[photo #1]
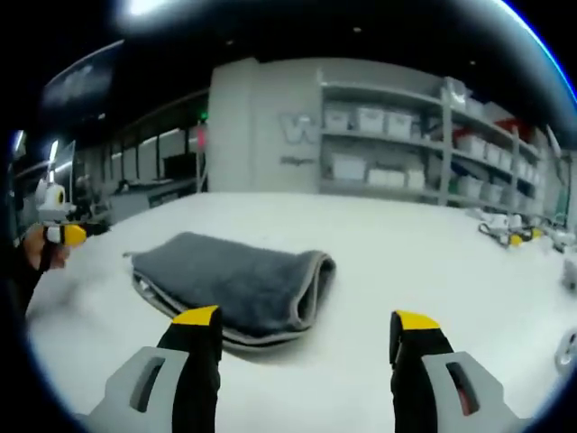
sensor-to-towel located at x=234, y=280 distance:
0.8 ft
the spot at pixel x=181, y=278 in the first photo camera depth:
0.7 ft
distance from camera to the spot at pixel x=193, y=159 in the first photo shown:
9.9 ft
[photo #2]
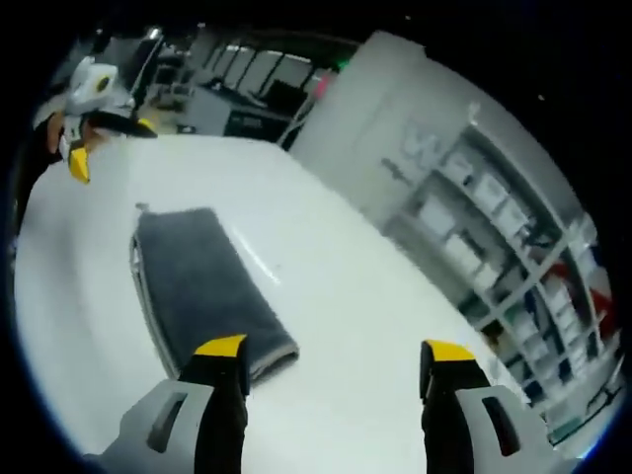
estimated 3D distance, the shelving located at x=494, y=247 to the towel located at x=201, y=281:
9.1 ft
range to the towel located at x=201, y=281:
0.9 ft
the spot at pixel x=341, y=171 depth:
8.7 ft
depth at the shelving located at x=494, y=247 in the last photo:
6.5 ft
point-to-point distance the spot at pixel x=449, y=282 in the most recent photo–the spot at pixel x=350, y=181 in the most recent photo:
6.1 ft
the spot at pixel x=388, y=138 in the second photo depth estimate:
7.4 ft
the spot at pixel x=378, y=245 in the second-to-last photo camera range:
1.4 ft
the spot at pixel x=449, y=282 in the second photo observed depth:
7.6 ft
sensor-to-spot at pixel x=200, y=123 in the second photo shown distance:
6.3 ft
